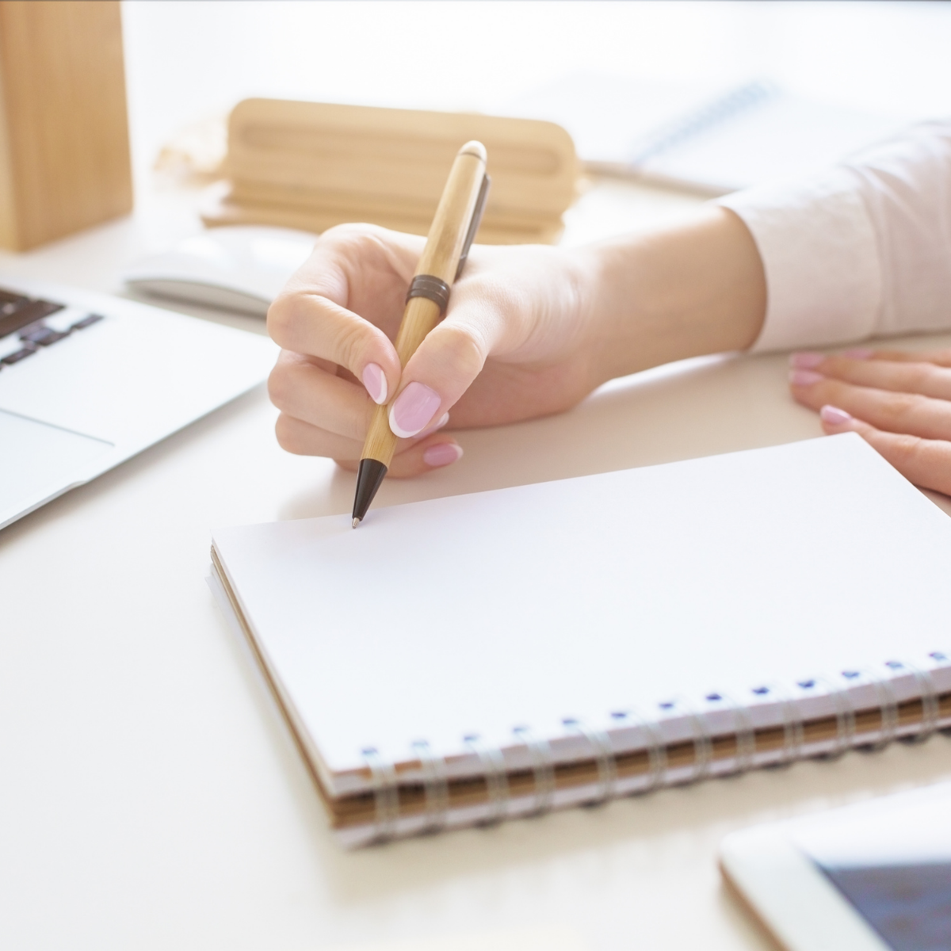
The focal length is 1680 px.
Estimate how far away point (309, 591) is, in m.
0.496
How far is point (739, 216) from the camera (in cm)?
66.9
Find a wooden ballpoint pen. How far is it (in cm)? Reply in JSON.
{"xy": [427, 299], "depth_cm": 56.3}
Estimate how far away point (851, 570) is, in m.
0.503
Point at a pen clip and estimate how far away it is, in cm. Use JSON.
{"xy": [474, 223], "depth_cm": 59.0}
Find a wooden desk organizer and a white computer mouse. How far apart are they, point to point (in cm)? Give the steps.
Wooden desk organizer: at (388, 167), depth ≈ 75.8 cm
White computer mouse: at (223, 266), depth ≈ 69.3 cm
Difference across the image ≈ 8.4 cm
Depth difference = 75.8 - 69.3 = 6.5 cm
Straight-line distance = sqrt(difference across the image^2 + depth difference^2) = sqrt(8.4^2 + 6.5^2) = 10.6 cm
